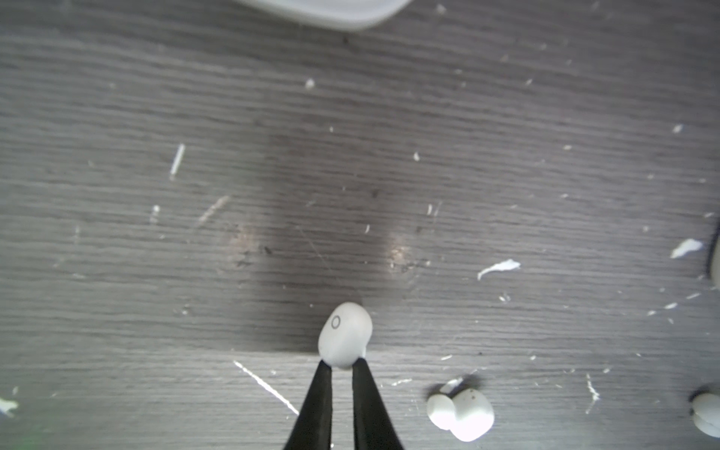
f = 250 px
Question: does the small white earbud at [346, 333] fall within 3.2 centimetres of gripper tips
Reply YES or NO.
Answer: YES

